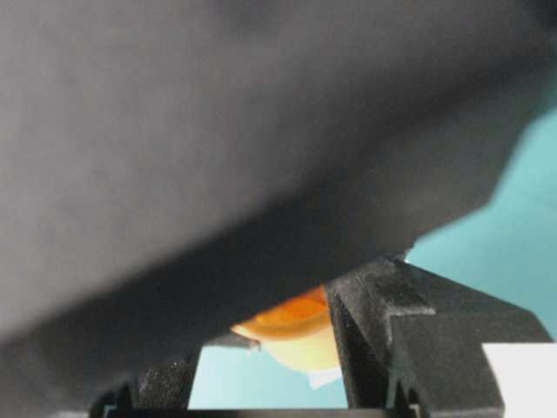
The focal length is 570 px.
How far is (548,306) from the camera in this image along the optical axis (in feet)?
0.96

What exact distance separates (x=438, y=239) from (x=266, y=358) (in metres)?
0.12

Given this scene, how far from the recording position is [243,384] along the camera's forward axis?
0.32 metres

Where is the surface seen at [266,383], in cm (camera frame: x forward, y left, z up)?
(31.3, 0.5, -9.2)

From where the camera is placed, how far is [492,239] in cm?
31.1

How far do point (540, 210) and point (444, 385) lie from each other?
265mm

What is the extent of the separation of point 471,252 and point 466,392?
0.25 metres

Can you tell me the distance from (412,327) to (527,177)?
0.857 ft

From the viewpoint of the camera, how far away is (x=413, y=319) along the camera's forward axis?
9.0 cm

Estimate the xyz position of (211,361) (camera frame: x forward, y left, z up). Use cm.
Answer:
(32.4, 3.6, -8.3)

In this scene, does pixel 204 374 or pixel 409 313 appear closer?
pixel 409 313

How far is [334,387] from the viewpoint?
305 mm

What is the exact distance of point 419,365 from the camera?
0.08 metres

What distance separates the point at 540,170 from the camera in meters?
0.32

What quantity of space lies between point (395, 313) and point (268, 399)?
236 millimetres

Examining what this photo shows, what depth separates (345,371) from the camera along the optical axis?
0.448 feet

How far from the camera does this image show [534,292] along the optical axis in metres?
0.30

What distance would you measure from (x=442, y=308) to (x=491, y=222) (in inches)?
9.42

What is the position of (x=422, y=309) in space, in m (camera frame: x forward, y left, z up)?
(0.092, -0.024, -0.015)
